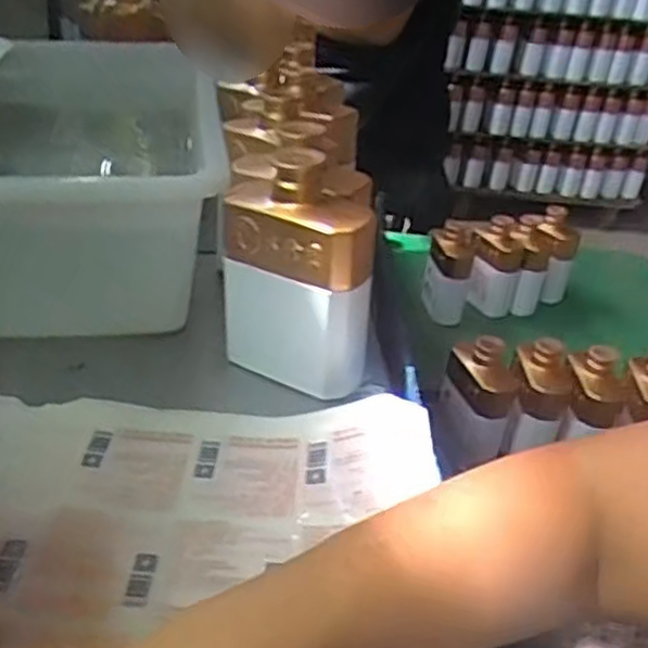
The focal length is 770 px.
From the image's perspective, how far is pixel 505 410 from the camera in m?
0.998

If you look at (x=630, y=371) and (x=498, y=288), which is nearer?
(x=630, y=371)

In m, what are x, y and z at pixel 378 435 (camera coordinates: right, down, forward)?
(0.036, 0.074, 0.505)

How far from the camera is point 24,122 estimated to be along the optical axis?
3.146 ft

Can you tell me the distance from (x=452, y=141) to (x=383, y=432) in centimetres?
249.1

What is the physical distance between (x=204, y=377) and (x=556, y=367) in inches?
21.59

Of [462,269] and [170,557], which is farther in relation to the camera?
[462,269]

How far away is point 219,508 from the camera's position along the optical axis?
468 mm

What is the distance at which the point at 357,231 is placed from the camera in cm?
50.9

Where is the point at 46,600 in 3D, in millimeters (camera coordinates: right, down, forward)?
(-147, 146, 391)

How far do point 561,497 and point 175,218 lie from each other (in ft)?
1.221

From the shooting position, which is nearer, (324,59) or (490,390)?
(490,390)

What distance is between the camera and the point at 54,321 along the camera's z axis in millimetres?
666

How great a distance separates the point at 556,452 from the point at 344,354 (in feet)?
0.852

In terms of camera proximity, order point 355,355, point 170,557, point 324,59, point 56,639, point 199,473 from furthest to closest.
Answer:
point 324,59 > point 355,355 > point 199,473 > point 170,557 > point 56,639

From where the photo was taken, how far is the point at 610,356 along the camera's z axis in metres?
0.990

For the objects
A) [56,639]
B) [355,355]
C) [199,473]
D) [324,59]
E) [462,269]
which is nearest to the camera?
[56,639]

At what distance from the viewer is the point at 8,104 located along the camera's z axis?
3.095 ft

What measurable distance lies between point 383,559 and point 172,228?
35.9 cm

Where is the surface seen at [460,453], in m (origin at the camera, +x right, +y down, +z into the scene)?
(0.192, 0.183, 1.083)

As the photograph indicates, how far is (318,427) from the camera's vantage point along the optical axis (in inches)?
21.09

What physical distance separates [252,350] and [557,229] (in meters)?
1.045

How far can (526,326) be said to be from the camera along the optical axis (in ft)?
5.032
